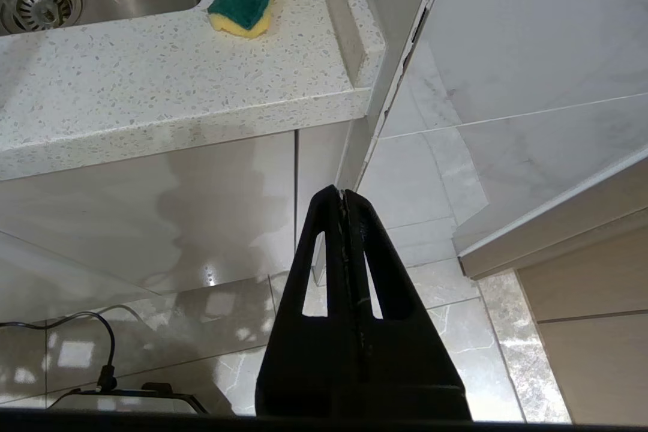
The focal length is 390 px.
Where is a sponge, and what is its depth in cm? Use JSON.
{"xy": [247, 18], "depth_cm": 27.3}
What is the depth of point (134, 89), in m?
0.276
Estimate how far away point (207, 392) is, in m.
0.962
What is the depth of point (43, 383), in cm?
96.0
